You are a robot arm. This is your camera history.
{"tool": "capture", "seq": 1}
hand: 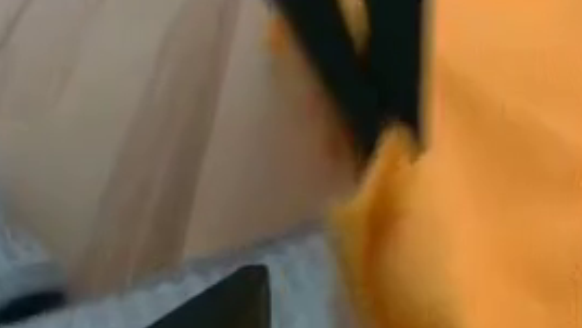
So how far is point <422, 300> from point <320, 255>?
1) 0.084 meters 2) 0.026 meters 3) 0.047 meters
3) 0.047 meters

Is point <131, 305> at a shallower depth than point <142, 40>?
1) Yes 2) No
1) Yes

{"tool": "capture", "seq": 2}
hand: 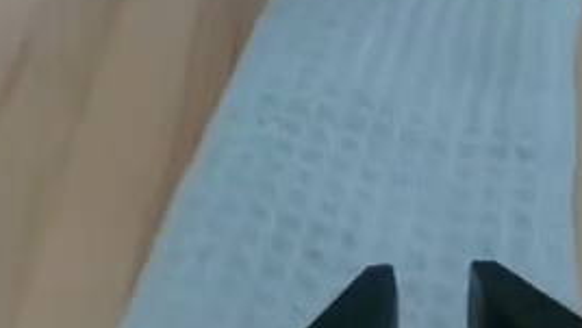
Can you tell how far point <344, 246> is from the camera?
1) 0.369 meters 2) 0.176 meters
2) 0.176 meters

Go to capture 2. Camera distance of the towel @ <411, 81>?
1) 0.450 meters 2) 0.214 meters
2) 0.214 meters

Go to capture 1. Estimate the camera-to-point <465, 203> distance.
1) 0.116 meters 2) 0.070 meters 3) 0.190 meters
3) 0.190 meters

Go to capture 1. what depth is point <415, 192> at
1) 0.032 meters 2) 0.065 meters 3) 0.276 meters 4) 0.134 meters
4) 0.134 meters

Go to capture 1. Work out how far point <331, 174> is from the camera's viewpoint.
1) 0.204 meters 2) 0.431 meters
1) 0.204 meters

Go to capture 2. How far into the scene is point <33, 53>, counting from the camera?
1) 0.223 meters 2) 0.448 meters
1) 0.223 meters

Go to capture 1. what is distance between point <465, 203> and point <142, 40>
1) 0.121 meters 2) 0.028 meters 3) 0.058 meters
1) 0.121 meters

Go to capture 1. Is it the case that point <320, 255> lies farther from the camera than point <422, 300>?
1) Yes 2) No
1) Yes

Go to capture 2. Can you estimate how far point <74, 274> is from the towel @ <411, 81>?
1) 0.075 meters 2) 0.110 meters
2) 0.110 meters

